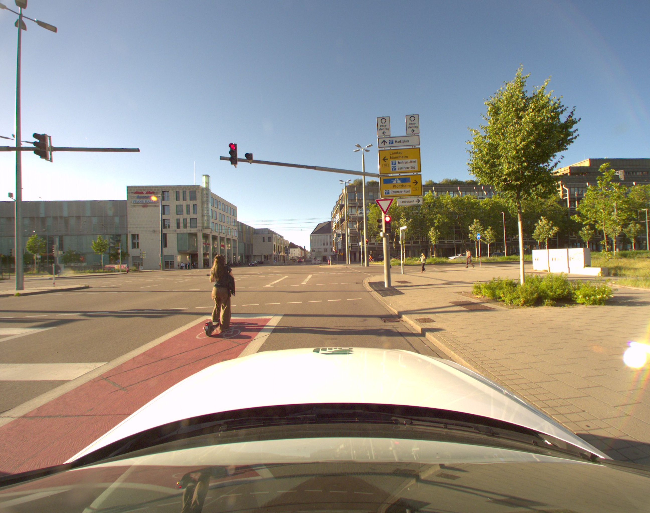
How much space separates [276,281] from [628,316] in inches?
547

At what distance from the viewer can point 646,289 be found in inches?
285

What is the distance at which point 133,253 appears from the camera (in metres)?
60.2

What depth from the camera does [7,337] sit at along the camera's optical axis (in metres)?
4.76

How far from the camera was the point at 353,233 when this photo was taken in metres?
66.8

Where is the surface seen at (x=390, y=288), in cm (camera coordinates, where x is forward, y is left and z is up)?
(1073, -270, -146)

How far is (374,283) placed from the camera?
12.9 m

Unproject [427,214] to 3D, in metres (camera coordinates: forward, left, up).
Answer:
(57.98, -23.29, 9.60)

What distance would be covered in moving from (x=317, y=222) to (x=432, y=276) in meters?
24.5

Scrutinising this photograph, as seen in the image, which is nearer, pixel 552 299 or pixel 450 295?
pixel 552 299

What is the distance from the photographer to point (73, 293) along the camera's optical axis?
37.2ft

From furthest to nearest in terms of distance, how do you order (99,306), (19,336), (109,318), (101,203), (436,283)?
(101,203) → (436,283) → (99,306) → (109,318) → (19,336)

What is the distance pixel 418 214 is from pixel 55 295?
5983 centimetres

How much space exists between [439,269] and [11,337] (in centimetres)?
2283

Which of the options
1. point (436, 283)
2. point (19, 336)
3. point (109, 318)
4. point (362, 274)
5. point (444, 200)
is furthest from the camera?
point (444, 200)

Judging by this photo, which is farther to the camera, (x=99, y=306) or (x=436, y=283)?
(x=436, y=283)

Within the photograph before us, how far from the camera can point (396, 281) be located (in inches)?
531

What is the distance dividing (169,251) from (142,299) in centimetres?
6150

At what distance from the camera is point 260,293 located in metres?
10.1

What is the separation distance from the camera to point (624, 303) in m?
5.66

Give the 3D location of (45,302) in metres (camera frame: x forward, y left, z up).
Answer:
(8.78, 10.25, -1.70)

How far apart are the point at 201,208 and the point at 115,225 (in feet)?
68.2

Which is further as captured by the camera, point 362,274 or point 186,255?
point 186,255
